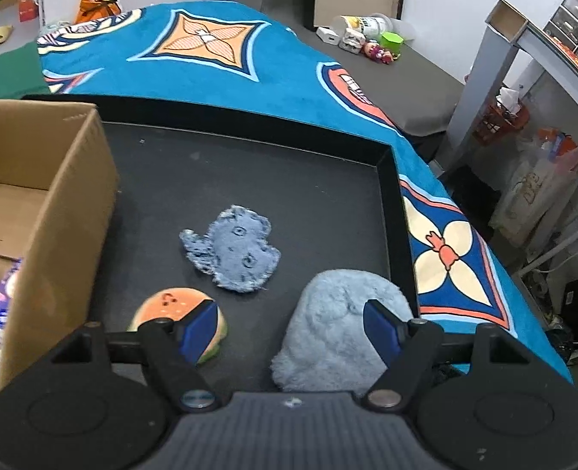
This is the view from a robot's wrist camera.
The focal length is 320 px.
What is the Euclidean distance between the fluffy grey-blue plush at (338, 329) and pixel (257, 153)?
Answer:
19.0 centimeters
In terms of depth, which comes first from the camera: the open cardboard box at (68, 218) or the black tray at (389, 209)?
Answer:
the open cardboard box
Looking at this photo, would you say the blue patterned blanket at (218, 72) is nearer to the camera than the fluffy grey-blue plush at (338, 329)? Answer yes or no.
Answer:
no
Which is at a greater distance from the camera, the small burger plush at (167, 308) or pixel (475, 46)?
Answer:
pixel (475, 46)
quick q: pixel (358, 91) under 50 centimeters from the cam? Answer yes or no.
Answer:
yes
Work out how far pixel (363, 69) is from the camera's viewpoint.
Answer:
53.8 centimeters
